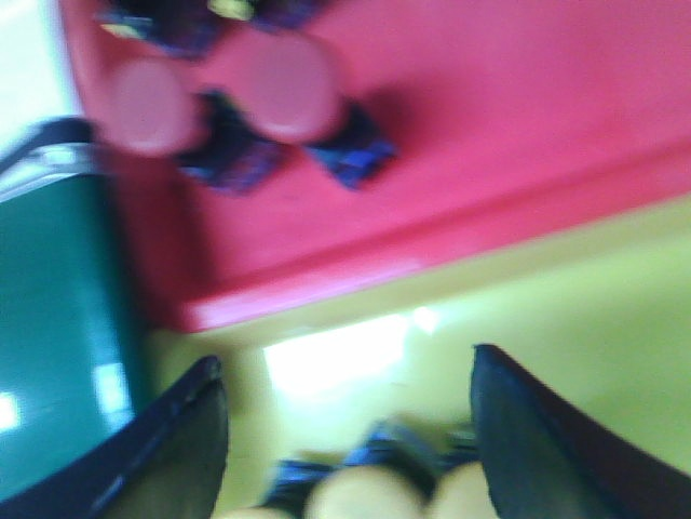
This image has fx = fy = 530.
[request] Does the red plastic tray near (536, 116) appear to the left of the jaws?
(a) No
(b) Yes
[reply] a
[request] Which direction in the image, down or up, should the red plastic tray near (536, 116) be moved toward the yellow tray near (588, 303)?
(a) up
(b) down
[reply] b
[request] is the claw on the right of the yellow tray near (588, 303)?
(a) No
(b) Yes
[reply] a
